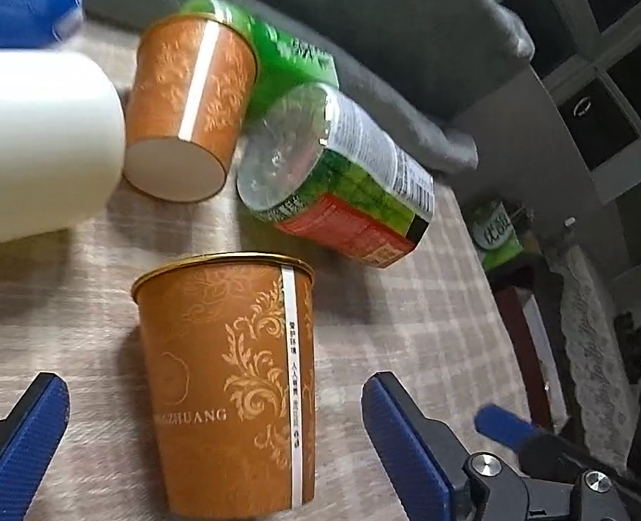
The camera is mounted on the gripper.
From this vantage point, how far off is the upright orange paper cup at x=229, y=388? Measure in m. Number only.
0.123
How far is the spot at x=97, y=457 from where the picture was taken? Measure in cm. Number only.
13.0
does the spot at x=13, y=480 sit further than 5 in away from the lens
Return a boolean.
False
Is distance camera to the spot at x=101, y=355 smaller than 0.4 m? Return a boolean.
True
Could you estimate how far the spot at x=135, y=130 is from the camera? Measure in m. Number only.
0.169
